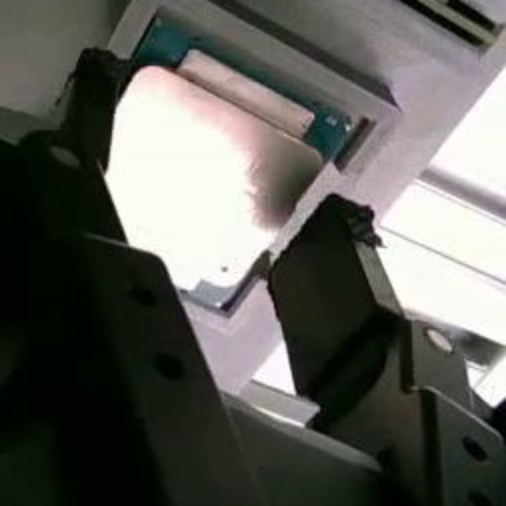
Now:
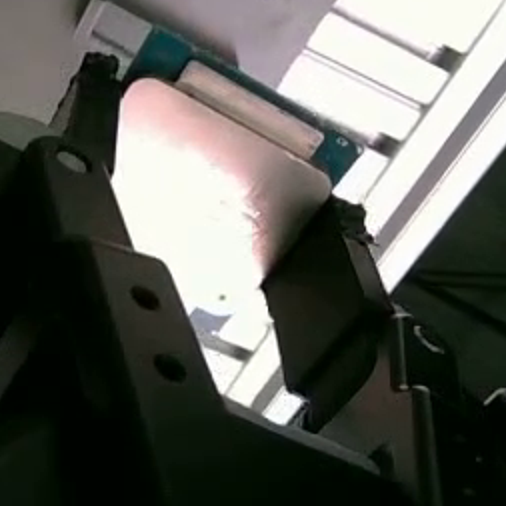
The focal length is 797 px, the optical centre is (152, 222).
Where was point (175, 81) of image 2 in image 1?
moved
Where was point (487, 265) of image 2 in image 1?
out of view
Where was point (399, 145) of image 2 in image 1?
[502, 351]
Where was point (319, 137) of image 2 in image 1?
moved
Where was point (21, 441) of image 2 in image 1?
on the gripper
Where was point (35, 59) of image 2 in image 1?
out of view
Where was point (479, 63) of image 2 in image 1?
out of view
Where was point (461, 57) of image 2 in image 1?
out of view
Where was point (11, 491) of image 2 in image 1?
on the gripper
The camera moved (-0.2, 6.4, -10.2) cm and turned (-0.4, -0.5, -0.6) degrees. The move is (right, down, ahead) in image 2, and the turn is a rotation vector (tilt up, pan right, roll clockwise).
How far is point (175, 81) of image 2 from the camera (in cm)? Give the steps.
Same point in image 1: it moved, so can't triangulate
Depth ≈ 13.7 cm
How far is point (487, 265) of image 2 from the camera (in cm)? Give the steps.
Same point in image 1: out of view, so can't triangulate
Depth ≈ 132.1 cm
